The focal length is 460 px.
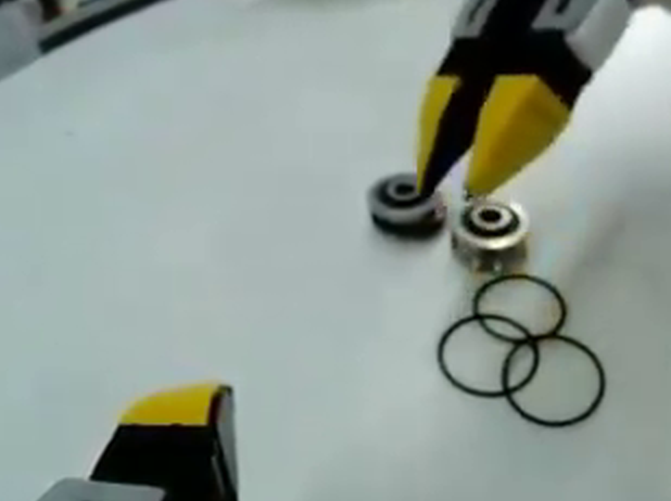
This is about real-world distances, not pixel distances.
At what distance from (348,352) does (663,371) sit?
14.1cm

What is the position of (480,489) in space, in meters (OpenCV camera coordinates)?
(0.047, 0.090, 0.149)

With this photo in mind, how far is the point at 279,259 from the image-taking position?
25.8cm

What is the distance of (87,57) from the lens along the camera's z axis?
705 mm

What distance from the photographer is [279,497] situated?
0.161 m

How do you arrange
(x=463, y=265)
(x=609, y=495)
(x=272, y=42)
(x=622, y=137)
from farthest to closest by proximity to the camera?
(x=272, y=42), (x=622, y=137), (x=463, y=265), (x=609, y=495)

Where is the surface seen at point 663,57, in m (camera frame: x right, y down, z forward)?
(0.372, -0.220, 0.400)

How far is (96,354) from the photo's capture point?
224mm

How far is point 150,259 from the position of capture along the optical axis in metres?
0.274

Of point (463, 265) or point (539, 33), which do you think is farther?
point (463, 265)

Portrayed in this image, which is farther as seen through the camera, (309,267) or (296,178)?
(296,178)

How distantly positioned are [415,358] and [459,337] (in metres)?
0.022

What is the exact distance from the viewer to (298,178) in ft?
1.027

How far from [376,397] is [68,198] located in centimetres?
30.8

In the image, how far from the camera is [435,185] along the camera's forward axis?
0.191 meters

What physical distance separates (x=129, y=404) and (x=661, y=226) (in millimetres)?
302

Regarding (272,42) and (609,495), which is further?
(272,42)

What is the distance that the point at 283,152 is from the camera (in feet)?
1.123

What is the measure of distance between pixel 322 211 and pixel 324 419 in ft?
0.448

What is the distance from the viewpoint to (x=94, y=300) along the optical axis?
0.255 m

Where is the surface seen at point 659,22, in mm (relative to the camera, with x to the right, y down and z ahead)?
(475, -339, 505)

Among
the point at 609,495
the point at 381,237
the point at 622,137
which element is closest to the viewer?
the point at 609,495

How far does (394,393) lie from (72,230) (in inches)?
10.37
